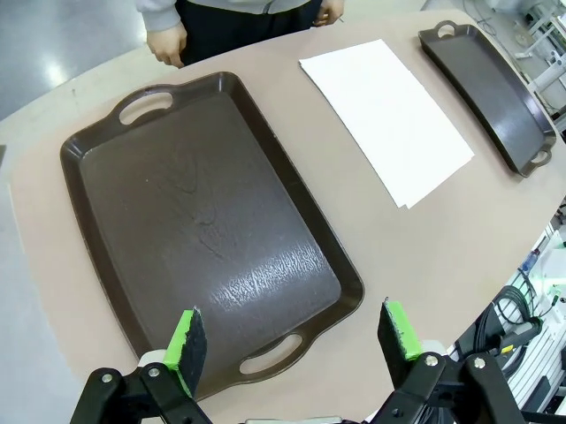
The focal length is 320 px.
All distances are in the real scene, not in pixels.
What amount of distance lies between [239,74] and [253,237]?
26.8 cm

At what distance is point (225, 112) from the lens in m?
0.45

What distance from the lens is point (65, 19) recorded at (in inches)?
58.46

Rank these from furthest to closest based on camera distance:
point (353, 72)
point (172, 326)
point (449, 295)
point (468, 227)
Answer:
point (353, 72) → point (468, 227) → point (449, 295) → point (172, 326)

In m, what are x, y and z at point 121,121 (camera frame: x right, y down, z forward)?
(-0.235, -0.136, 0.417)

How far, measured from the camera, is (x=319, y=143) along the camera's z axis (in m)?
0.47

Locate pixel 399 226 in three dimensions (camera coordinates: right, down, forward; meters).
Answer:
(0.175, 0.019, 0.453)

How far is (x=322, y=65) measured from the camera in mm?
516

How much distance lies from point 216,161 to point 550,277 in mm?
849

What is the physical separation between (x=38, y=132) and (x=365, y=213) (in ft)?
5.36

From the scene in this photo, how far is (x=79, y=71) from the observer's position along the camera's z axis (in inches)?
54.92

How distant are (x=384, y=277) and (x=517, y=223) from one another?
33.7cm

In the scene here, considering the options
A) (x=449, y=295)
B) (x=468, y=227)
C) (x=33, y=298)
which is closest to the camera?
(x=449, y=295)

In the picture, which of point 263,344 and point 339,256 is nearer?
point 263,344

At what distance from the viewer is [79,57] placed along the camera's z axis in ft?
4.66

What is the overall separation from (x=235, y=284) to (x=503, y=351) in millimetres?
600

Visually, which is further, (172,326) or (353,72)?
(353,72)

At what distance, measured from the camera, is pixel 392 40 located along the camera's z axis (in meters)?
0.58

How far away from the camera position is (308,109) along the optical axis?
18.96 inches

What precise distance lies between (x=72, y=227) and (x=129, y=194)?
0.310ft

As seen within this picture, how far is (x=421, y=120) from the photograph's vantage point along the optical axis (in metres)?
0.52

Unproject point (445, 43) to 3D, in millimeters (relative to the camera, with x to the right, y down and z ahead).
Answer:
(392, -407, 615)

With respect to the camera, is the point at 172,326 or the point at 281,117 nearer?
the point at 172,326
